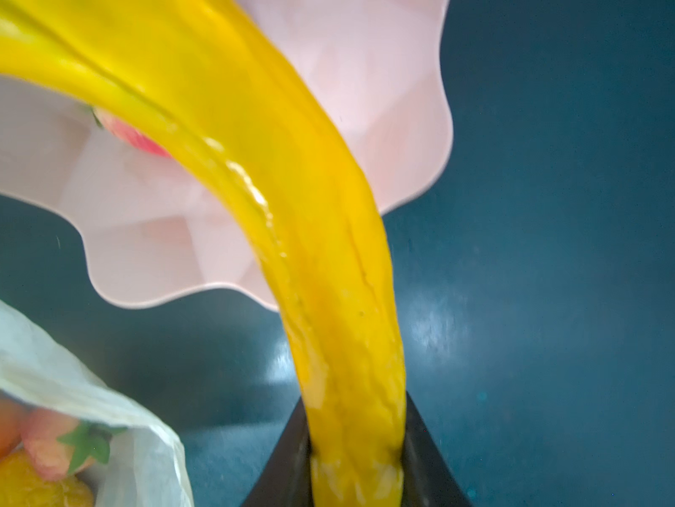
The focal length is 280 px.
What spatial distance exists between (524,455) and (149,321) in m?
0.346

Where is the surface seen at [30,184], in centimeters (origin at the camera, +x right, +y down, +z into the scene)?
(-16.1, -3.4, 15.7)

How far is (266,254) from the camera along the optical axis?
0.061 m

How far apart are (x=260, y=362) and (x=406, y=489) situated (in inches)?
7.84

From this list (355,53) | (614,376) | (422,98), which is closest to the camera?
(422,98)

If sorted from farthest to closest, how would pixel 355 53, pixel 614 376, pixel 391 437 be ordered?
1. pixel 614 376
2. pixel 355 53
3. pixel 391 437

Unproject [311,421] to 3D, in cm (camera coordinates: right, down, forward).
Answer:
(-0.6, 3.9, 7.2)

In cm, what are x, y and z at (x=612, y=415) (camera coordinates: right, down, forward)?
(24.0, 13.2, 24.0)

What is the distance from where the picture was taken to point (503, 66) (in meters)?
0.174

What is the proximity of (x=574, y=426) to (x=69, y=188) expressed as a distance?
40.9cm

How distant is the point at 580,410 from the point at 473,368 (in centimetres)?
10.5

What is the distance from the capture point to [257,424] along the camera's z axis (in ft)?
0.869

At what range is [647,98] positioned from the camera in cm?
17.3

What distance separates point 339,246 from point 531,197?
195mm

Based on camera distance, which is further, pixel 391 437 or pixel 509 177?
pixel 509 177

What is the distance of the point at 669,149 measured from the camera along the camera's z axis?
0.180 m

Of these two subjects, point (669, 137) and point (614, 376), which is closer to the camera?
point (669, 137)

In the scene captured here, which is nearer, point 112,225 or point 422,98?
point 422,98

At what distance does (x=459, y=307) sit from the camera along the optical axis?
221 mm

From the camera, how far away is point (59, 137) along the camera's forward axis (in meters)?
0.166

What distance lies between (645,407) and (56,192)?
454 millimetres

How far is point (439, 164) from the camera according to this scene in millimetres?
126

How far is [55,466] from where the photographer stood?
22.0 centimetres
